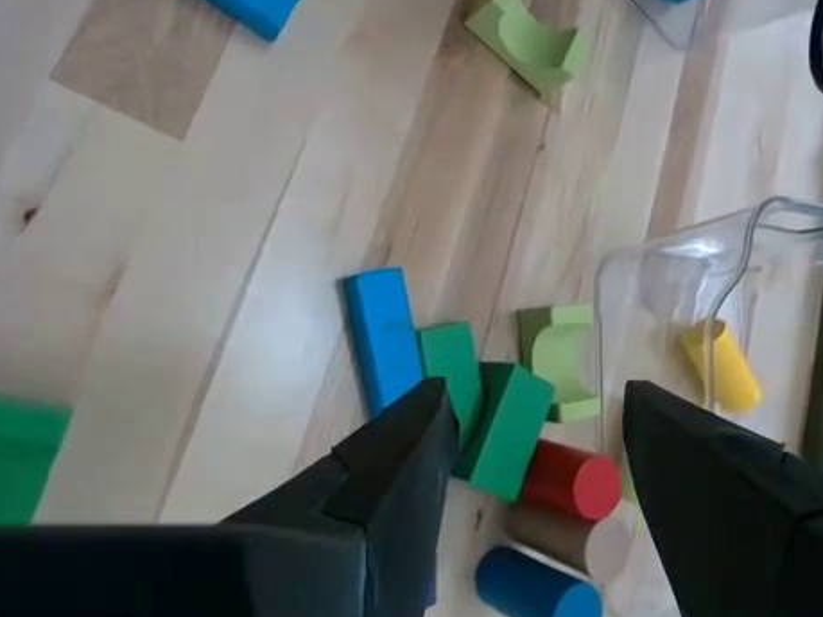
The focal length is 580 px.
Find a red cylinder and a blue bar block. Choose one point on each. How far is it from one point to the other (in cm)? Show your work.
Red cylinder: at (572, 486), depth ≈ 26.1 cm
Blue bar block: at (384, 338), depth ≈ 26.1 cm
Difference in the image plane ≈ 10.8 cm
Depth difference = 26.1 - 26.1 = 0.0 cm
Distance = √(difference in the image plane² + depth difference²) = √(10.8² + 0.0²) = 10.8 cm
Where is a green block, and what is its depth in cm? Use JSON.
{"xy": [2, 438], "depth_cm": 17.6}
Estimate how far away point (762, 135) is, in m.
0.473
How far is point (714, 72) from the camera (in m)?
0.440
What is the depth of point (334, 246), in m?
0.265
